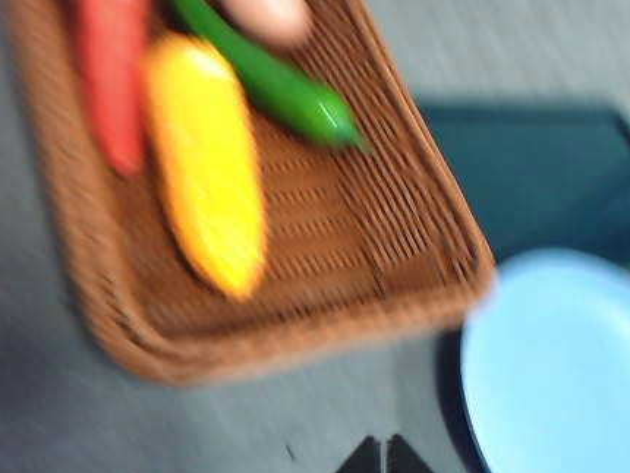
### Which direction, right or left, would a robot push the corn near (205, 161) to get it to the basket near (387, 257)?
Right

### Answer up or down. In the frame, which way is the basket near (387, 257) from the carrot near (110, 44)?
Down

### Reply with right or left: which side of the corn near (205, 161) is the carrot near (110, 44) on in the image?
Left

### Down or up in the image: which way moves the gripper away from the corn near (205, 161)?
Down

